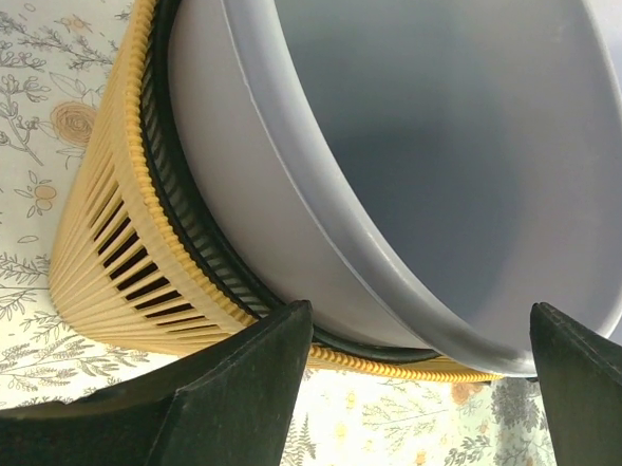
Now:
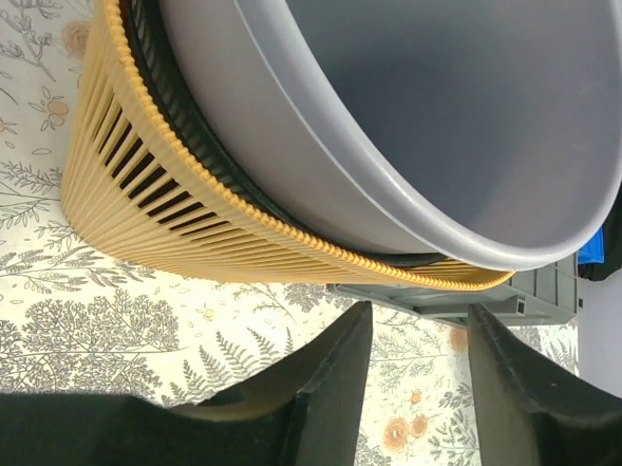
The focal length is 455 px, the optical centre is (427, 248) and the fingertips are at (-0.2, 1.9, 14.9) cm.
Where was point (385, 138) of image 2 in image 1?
[387, 219]
